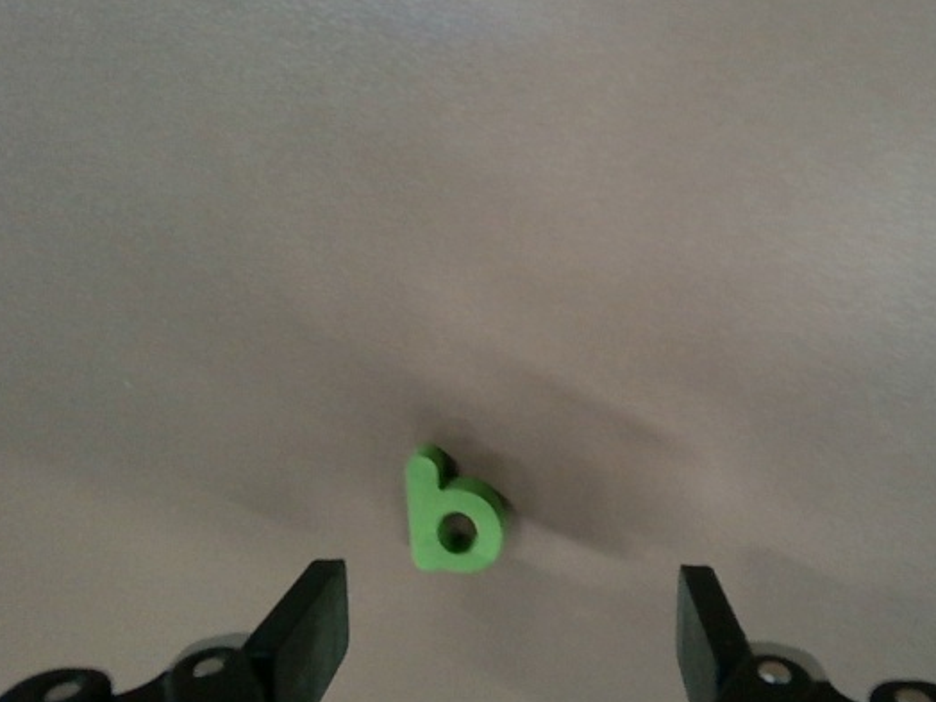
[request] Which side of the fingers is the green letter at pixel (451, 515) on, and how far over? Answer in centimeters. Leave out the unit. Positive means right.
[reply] -1.7
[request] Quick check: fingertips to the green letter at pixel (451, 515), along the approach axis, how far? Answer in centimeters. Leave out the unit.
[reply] 1.7
